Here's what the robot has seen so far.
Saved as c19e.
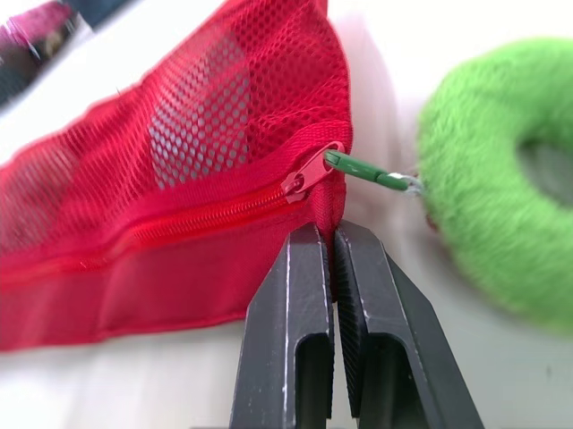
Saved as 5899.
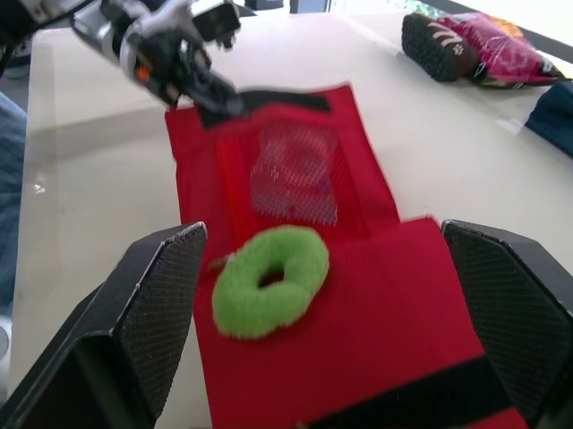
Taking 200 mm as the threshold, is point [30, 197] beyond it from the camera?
yes
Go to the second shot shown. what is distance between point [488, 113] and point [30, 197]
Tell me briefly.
577 mm
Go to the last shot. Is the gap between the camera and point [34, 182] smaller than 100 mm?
no
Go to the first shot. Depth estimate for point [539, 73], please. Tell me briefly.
Depth: 84 mm.
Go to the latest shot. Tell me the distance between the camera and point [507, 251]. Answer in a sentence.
The depth is 72 mm.
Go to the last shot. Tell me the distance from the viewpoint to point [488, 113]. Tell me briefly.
About 504 mm.
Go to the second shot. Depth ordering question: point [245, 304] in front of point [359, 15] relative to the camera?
yes
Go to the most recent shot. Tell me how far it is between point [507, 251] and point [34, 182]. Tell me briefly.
Close to 399 mm.
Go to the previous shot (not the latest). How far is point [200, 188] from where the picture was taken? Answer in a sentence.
Point [200, 188] sits about 130 mm away.
